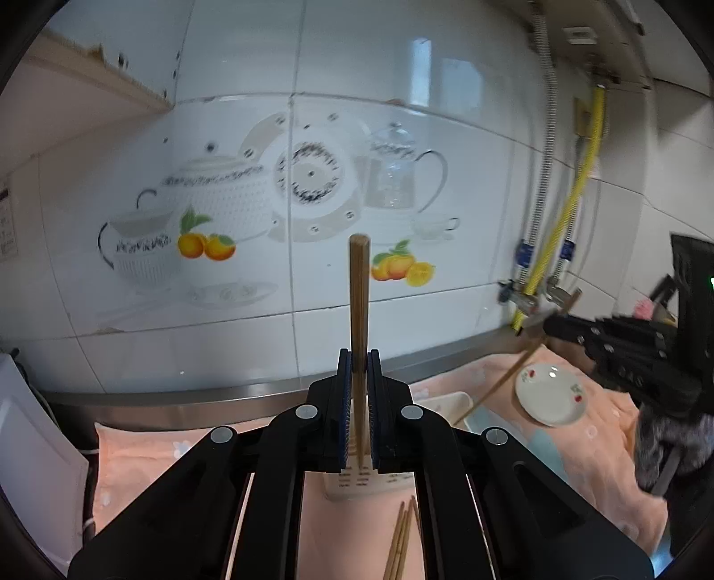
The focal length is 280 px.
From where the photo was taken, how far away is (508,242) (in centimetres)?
42.0

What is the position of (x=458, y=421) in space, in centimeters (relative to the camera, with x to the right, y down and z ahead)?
(13.3, 17.8, 32.0)

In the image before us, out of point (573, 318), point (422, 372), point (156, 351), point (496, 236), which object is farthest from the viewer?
point (422, 372)

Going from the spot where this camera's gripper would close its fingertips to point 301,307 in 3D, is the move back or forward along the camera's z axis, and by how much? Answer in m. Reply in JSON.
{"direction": "forward", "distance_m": 0.201}

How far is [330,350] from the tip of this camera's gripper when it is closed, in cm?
25.6

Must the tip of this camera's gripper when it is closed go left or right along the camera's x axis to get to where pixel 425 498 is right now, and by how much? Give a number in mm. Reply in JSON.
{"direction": "right", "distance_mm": 17}

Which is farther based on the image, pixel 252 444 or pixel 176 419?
pixel 176 419

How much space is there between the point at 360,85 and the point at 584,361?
0.734 meters

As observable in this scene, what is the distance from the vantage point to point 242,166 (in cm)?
23.6

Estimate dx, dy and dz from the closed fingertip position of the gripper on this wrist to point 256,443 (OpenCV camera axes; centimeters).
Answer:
(-3.2, 1.4, -5.9)

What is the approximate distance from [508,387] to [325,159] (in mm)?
543

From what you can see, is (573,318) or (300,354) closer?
(573,318)

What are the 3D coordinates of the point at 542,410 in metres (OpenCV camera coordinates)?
(0.374, 0.250, 0.429)

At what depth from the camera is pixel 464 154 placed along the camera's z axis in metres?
0.318

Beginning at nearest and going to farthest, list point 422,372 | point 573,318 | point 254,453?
point 254,453
point 573,318
point 422,372

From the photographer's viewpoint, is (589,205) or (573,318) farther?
(589,205)

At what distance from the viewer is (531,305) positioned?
0.405 metres

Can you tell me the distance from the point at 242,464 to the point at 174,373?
32.9 cm

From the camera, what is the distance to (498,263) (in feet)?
1.415

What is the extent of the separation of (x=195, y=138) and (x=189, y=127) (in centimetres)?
1.4

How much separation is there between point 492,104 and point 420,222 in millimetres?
218

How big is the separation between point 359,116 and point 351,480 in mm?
414

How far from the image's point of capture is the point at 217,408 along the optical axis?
32.0 centimetres

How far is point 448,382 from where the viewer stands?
464 mm

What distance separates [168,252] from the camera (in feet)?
0.789

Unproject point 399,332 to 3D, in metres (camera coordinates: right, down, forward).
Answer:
(0.060, 0.066, 0.411)

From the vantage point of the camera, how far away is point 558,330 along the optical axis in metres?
0.176
